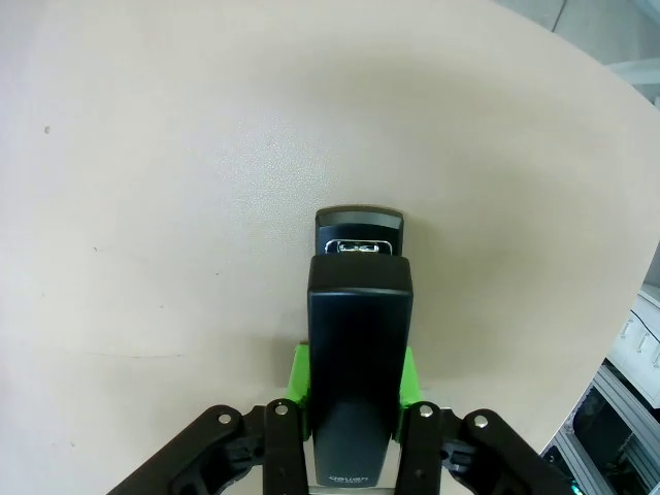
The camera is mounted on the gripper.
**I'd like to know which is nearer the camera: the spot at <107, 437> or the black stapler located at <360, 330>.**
black stapler located at <360, 330>

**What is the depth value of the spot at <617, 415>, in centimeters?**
87.3

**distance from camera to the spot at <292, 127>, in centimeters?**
13.2

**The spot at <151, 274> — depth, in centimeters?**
15.1

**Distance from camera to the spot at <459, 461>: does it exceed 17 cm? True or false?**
False.

